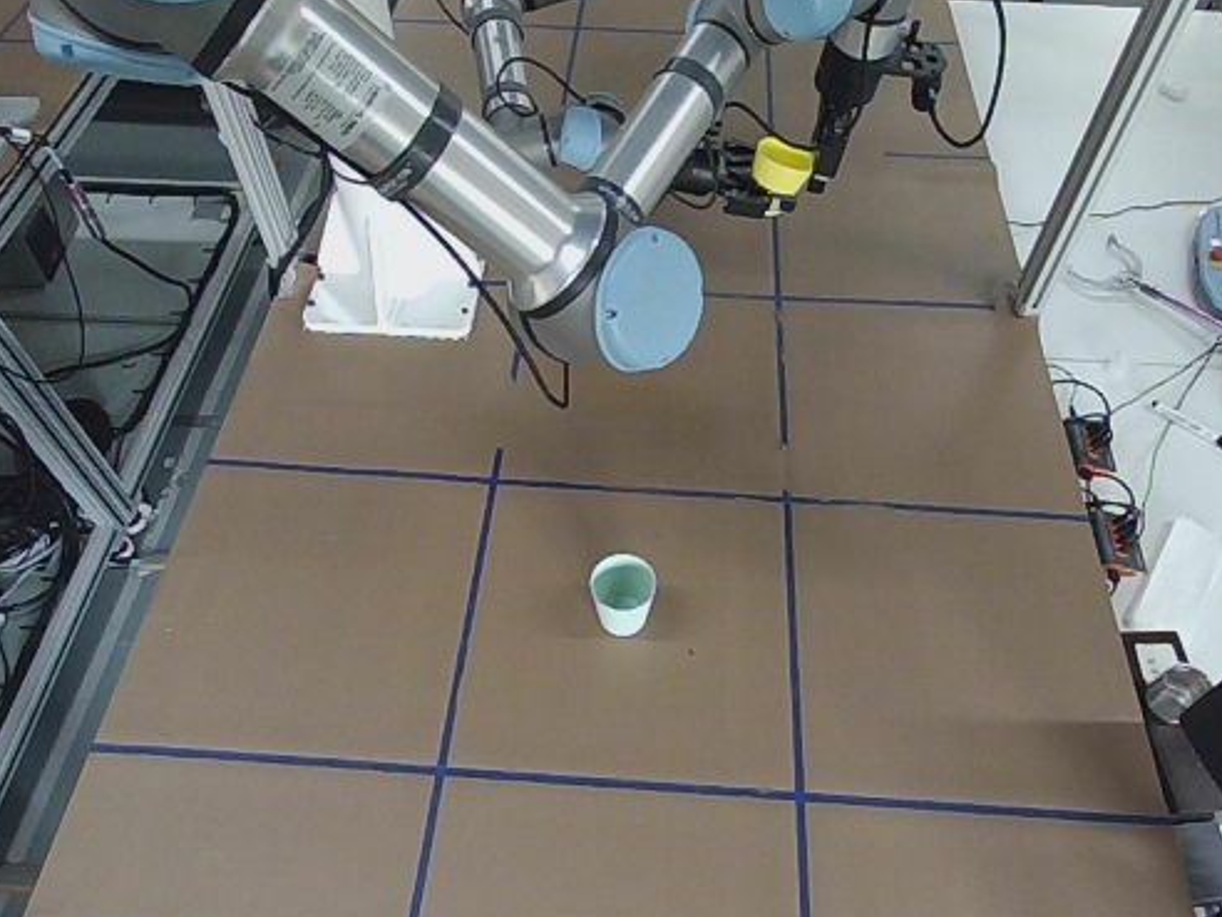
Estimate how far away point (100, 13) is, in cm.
59.2
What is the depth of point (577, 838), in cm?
97.9
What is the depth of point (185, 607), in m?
1.14
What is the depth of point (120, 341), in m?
2.43
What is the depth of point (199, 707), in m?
1.06
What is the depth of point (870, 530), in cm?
121.2
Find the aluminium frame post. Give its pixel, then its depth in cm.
(1166, 23), 105.4 cm
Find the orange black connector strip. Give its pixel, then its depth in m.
(1116, 530), 1.283 m
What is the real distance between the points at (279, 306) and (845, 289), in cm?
90.2
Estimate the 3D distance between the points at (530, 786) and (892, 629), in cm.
47.7
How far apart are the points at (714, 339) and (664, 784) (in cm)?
69.8
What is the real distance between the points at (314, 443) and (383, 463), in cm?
11.2
